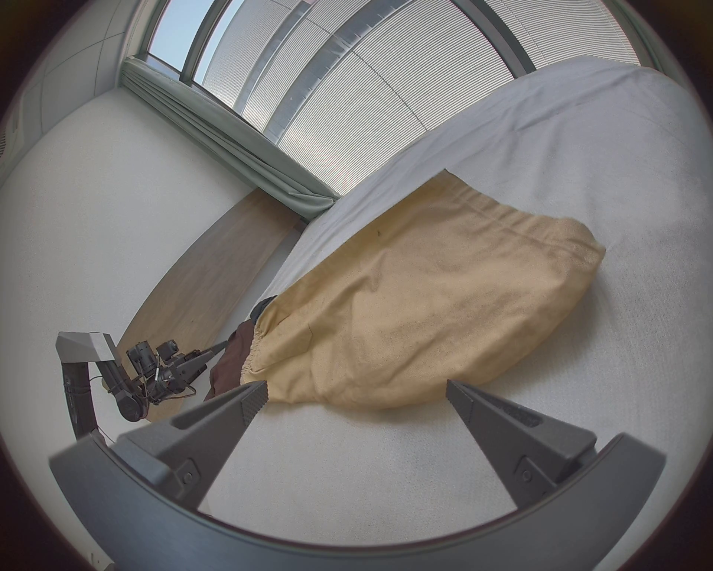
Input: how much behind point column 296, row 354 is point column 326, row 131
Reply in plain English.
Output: It's 68.1 cm deeper.
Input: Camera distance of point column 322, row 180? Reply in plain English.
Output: It's 116.4 cm away.
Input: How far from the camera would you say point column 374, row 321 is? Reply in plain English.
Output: 18.6 cm.
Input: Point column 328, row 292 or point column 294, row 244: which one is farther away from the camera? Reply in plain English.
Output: Point column 294, row 244 is further away.
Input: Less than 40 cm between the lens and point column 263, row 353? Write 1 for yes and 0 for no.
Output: 1
